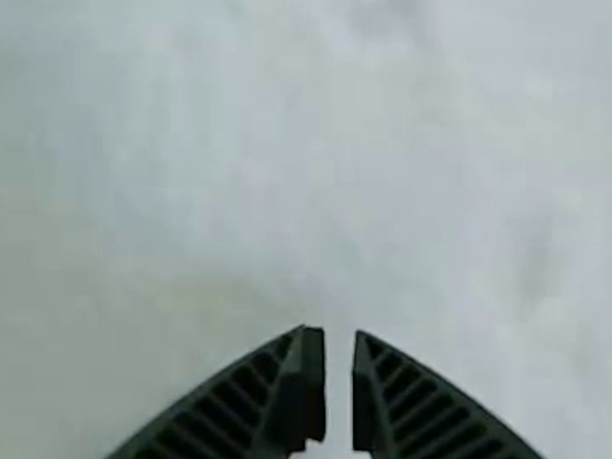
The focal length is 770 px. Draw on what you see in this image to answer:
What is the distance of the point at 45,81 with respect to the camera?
6.43 inches

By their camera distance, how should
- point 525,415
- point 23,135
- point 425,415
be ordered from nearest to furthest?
1. point 425,415
2. point 525,415
3. point 23,135

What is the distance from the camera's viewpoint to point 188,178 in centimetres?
15.6

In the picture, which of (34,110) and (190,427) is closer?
(190,427)

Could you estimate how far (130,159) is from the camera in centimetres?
15.8

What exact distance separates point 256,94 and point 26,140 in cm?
4.8

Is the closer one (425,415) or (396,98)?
(425,415)

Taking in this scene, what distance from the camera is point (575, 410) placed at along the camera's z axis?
0.137 m

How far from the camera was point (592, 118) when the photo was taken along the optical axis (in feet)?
0.472

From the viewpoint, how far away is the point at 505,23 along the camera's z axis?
149mm

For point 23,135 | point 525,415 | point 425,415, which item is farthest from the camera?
point 23,135

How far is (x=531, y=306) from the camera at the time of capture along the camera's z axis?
0.463ft

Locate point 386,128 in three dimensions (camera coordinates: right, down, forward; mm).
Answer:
(16, -20, 150)

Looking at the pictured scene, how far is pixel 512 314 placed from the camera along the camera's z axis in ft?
0.465

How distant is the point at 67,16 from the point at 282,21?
4.5 centimetres

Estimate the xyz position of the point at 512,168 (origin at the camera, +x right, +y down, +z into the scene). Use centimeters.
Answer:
(4.0, -1.2, 14.5)

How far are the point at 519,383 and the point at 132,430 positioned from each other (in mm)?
74

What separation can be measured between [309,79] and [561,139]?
5.1cm

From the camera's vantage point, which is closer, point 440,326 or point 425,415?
point 425,415

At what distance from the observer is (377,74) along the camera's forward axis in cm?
15.2

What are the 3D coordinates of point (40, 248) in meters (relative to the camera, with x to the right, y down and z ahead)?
(-0.053, 0.004, 0.159)

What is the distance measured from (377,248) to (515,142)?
33mm

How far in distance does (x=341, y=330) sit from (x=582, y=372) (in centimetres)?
4.5
